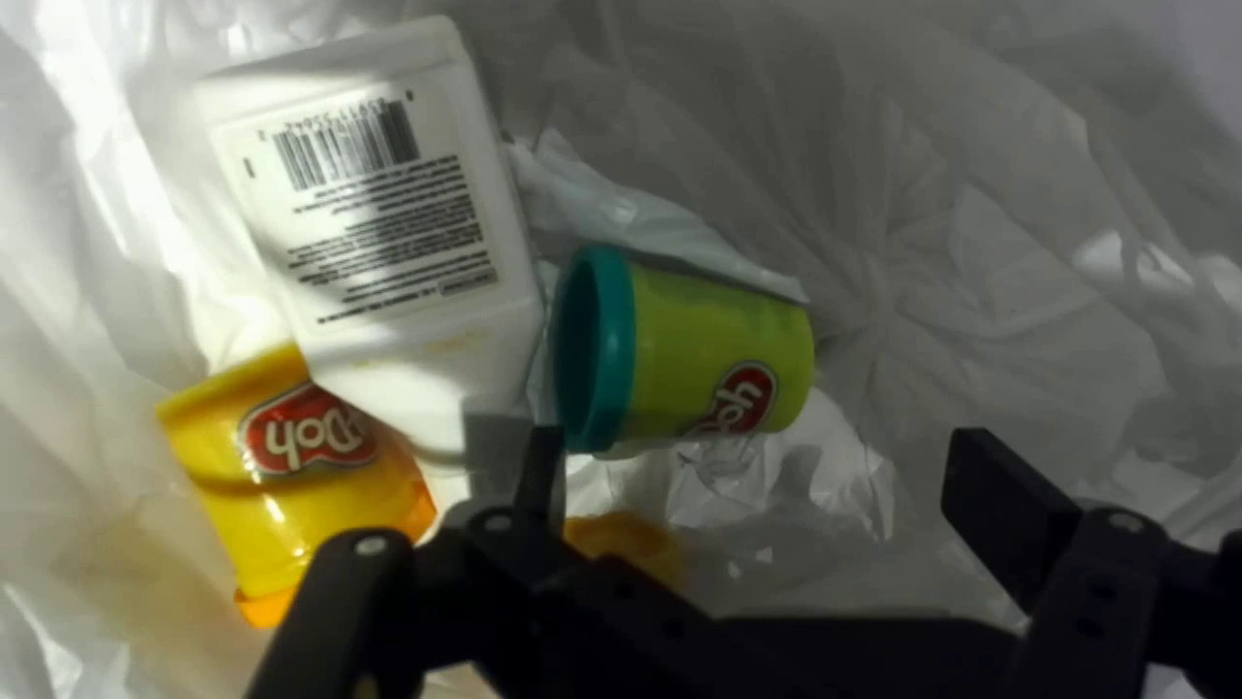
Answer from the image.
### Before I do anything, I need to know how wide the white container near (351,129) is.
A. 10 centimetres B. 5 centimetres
B

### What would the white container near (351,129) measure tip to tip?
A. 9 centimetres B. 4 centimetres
A

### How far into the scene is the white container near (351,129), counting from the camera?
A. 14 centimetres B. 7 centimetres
A

